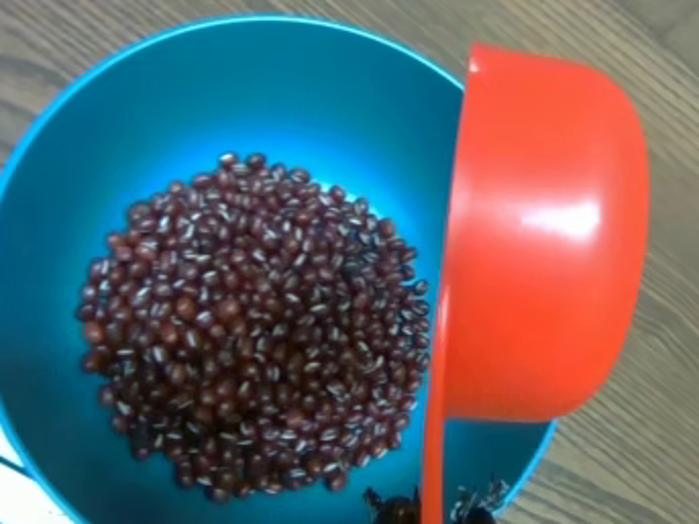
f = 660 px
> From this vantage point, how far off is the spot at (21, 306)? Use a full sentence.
Relative to the camera, the spot at (21, 306) sits at a depth of 0.189 meters.
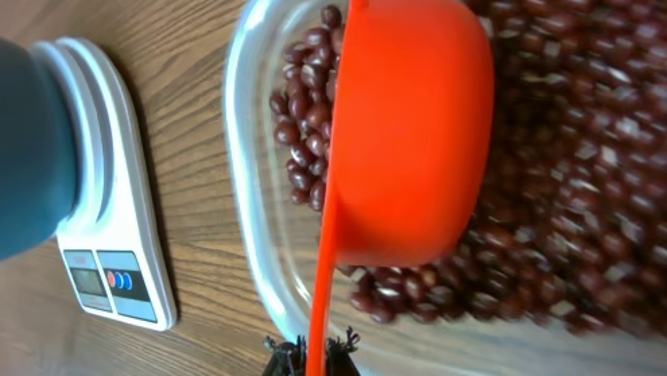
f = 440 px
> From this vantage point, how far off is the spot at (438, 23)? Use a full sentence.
Relative to the camera, the spot at (438, 23) sits at a depth of 0.095 meters.
